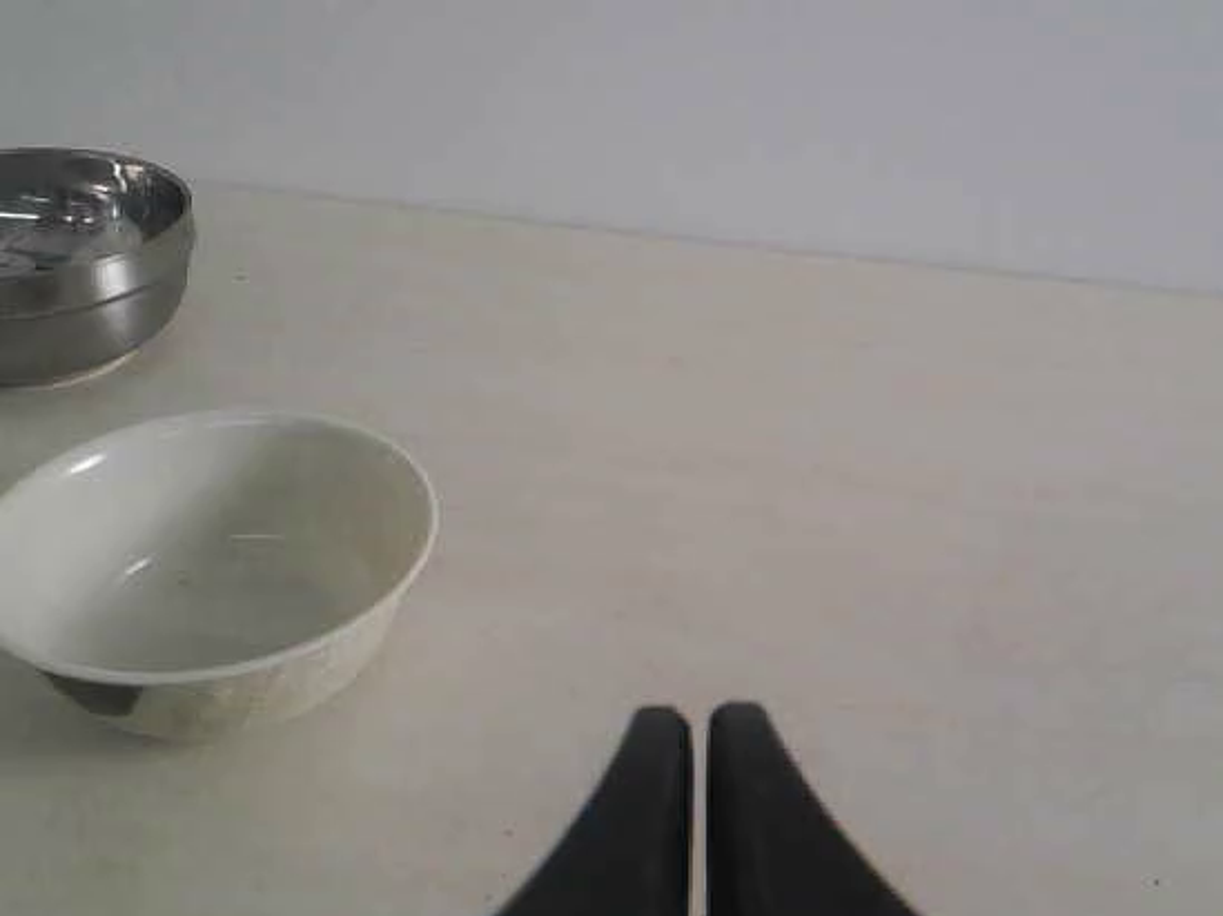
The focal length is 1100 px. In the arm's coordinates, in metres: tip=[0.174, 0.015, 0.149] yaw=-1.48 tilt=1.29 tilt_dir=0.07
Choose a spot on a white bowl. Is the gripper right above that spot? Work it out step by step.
White bowl: pixel (212, 564)
Going straight down, the gripper lands: below the picture
Gap right in the picture ≈ -0.154 m
Gap up in the picture ≈ 0.216 m
Picture right, in the arm's axes = (cos(yaw), sin(yaw)) = (cos(-1.48), sin(-1.48)) = (0.091, -0.996)
Picture up, in the arm's axes = (-sin(yaw), cos(yaw)) = (0.996, 0.091)
Move = gap right × picture right + gap up × picture up = -0.154 × (0.091, -0.996) + 0.216 × (0.996, 0.091) = (0.201, 0.173) m
Goal = tip + move = (0.174, 0.015) + (0.201, 0.173) = (0.375, 0.188) m
Distance to move = √(0.201² + 0.173²) = 0.265 m
Lined up (within 0.02 m)? 0.265 ≥ 0.02, so no
